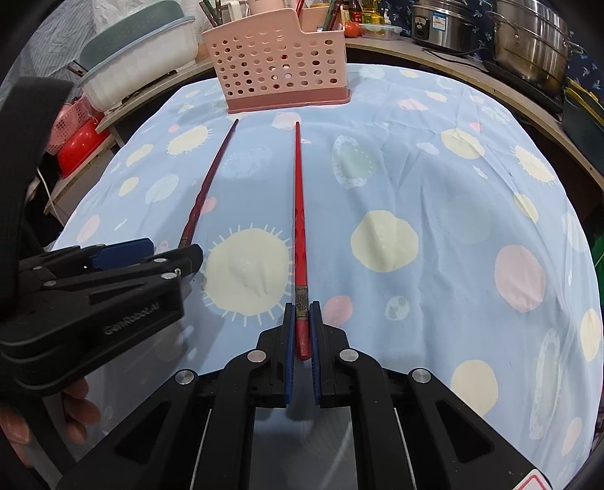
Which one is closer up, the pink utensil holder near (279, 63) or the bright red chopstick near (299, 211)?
The bright red chopstick is in front.
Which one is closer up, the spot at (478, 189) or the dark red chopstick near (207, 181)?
The spot at (478, 189) is in front.
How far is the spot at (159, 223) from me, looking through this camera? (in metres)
0.185 metres, roughly.
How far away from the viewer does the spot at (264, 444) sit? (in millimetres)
The depth is 88 millimetres.
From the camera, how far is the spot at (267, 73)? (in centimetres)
The depth is 23.7 centimetres.
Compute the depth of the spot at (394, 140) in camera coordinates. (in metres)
It's roughly 0.196 metres from the lens.
